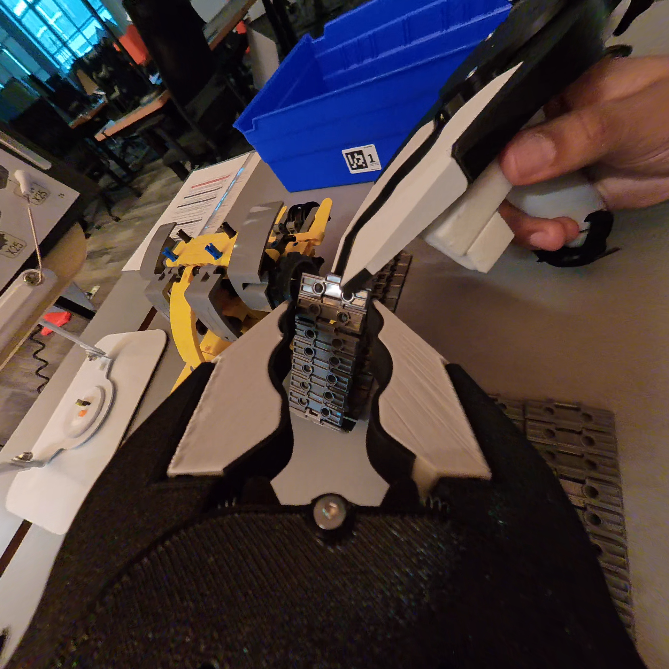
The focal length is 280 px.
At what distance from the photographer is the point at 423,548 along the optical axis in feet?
0.155

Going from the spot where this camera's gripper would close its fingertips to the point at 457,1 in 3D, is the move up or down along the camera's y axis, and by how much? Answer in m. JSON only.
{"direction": "up", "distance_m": 0.357}

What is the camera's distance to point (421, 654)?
0.038m

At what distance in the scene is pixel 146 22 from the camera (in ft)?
4.188

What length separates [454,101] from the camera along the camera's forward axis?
0.458 feet

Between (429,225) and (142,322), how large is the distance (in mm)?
428

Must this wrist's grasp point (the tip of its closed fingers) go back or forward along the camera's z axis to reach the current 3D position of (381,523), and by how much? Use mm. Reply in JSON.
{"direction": "back", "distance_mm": 102}

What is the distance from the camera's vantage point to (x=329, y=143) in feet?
1.019

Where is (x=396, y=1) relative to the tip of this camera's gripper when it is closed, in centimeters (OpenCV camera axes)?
(7.4, -38.2, 18.1)

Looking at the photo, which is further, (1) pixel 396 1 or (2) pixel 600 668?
(1) pixel 396 1

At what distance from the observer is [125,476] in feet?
0.202

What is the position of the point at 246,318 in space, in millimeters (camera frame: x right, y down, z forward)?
(-58, -11, 185)

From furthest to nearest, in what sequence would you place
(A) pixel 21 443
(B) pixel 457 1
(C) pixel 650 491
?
(A) pixel 21 443 → (B) pixel 457 1 → (C) pixel 650 491

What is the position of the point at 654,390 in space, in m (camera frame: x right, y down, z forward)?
(0.171, 0.030, 0.150)

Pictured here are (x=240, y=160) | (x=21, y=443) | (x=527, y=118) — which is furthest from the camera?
(x=240, y=160)

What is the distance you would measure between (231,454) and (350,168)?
1.158 ft

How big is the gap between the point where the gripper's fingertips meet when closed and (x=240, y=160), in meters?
0.543

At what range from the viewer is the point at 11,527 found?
307 mm

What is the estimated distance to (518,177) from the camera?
0.116m

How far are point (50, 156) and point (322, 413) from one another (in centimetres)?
33.9

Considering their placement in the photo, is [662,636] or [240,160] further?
[240,160]

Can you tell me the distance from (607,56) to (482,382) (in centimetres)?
16.7

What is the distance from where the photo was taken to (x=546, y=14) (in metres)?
0.099

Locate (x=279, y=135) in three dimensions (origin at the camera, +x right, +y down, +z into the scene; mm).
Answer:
(-63, -228, 320)

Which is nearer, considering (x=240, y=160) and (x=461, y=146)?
(x=461, y=146)

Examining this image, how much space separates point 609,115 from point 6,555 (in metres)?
0.576

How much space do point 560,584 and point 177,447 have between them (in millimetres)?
79
